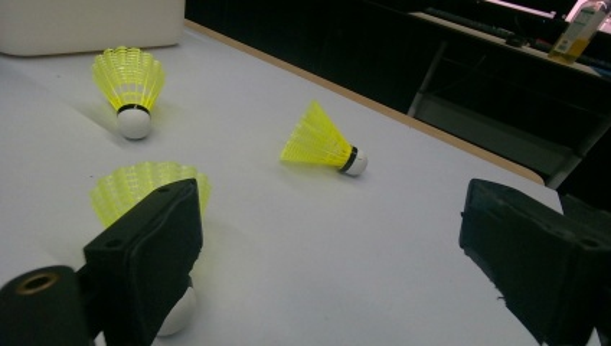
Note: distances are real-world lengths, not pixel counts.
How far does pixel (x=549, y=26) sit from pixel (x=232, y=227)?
Just about 165.6 cm.
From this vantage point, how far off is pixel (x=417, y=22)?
Approximately 108.4 cm.
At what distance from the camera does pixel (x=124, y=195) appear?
It's roughly 15.9 cm from the lens.
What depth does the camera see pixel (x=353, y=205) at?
Estimated at 27.6 cm.
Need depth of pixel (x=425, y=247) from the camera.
Looks like 25.3 cm.
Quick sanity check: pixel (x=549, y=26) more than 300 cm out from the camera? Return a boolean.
false
